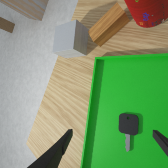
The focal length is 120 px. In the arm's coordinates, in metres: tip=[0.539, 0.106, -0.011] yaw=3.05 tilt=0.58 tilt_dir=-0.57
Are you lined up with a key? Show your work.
Key: pixel (128, 127)
Where the gripper would land: (128, 124)
Gap right in the image ≈ -0.001 m
Gap up in the image ≈ -0.003 m
Image right, in the arm's axes = (cos(yaw), sin(yaw)) = (cos(3.05), sin(3.05)) = (-0.996, 0.091)
Image up, in the arm's axes = (-sin(yaw), cos(yaw)) = (-0.091, -0.996)
Move = gap right * image right + gap up * image up = -0.001 * (-0.996, 0.091) + (-0.003) * (-0.091, -0.996) = (0.001, 0.003) m
New position = tip + move = (0.539, 0.106) + (0.001, 0.003) = (0.540, 0.109) m
Distance to move = sqrt(0.001^2 + 0.003^2) = 0.003 m
Lined up (within 0.02 m)? 0.003 < 0.02, so yes
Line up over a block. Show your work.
Block: pixel (108, 25)
Where the gripper would land: (128, 124)
Gap right in the image ≈ -0.021 m
Gap up in the image ≈ 0.145 m
Image right, in the arm's axes = (cos(yaw), sin(yaw)) = (cos(3.05), sin(3.05)) = (-0.996, 0.091)
Image up, in the arm's axes = (-sin(yaw), cos(yaw)) = (-0.091, -0.996)
Move = gap right * image right + gap up * image up = -0.021 * (-0.996, 0.091) + 0.145 * (-0.091, -0.996) = (0.008, -0.146) m
New position = tip + move = (0.539, 0.106) + (0.008, -0.146) = (0.547, -0.040) m
Distance to move = sqrt(0.008^2 + (-0.146)^2) = 0.146 m
Lined up before the move (within 0.02 m)? 0.146 >= 0.02, so no
